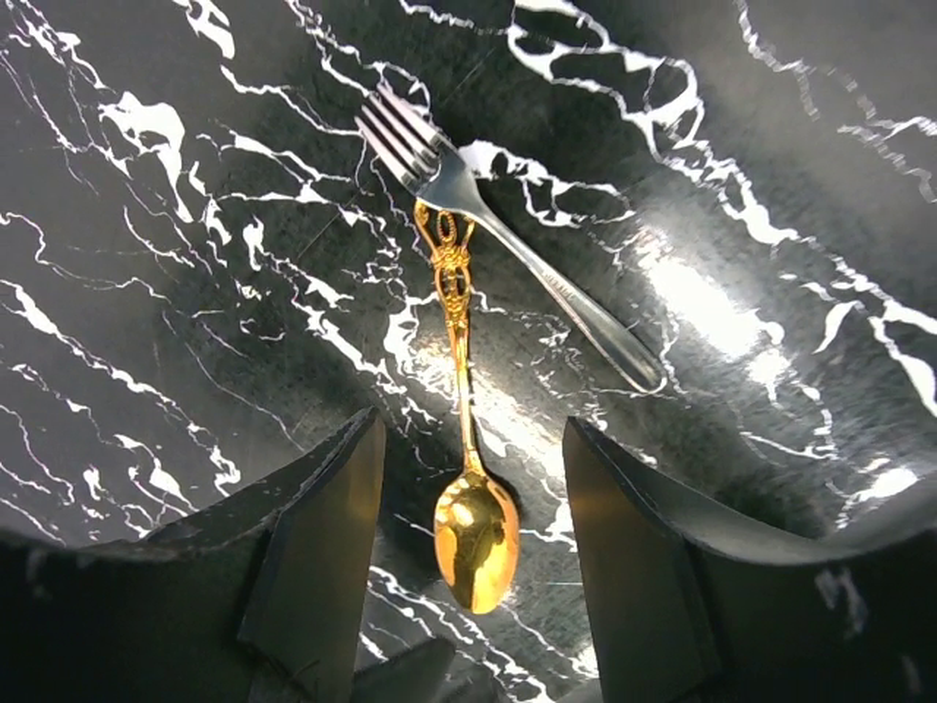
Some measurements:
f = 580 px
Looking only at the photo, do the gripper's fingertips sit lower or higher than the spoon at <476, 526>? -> Higher
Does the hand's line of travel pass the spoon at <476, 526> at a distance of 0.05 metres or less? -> No
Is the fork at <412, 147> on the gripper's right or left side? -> left
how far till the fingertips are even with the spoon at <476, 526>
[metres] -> 0.031
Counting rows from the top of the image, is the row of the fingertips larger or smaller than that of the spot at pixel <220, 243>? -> Larger
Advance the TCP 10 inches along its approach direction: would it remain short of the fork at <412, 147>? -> No
